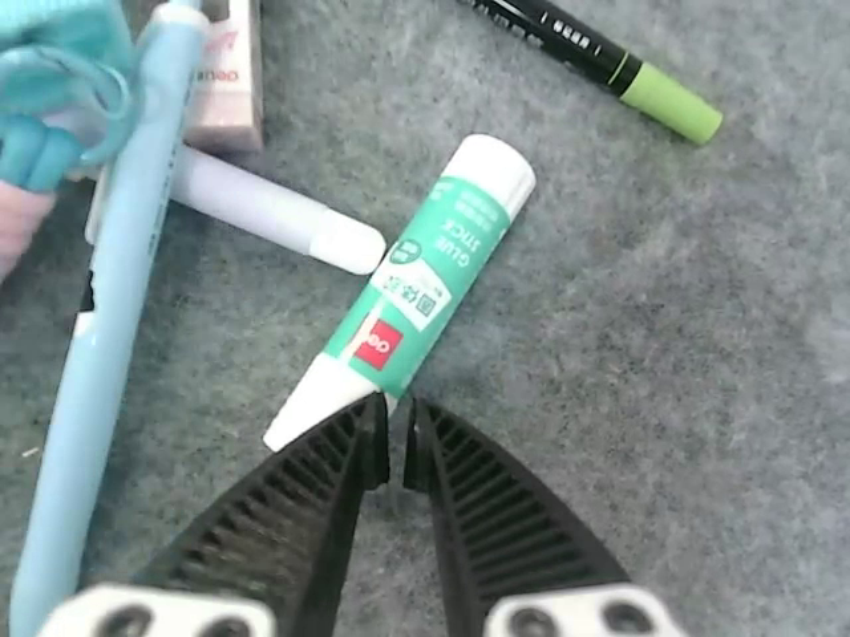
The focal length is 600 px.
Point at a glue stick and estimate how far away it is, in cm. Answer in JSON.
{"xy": [426, 285], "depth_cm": 12.9}
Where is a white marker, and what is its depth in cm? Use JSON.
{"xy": [272, 212], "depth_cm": 13.0}
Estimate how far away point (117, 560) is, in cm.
12.8
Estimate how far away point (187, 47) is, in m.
0.121
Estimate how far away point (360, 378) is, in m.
0.127
